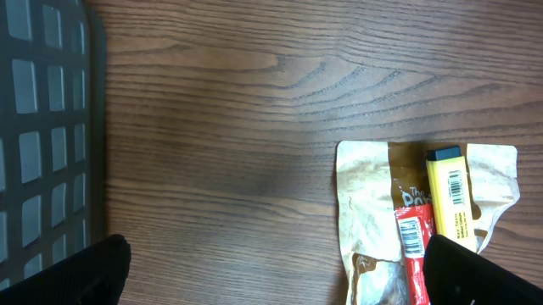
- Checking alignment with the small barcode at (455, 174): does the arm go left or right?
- Right.
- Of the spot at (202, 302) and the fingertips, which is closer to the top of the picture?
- The fingertips.
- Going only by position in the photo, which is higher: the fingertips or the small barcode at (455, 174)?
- The small barcode at (455, 174).
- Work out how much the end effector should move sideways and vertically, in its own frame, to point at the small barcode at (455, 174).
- 13.7 centimetres right, then 3.2 centimetres down.
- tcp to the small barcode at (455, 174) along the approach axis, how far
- 10.4 centimetres.
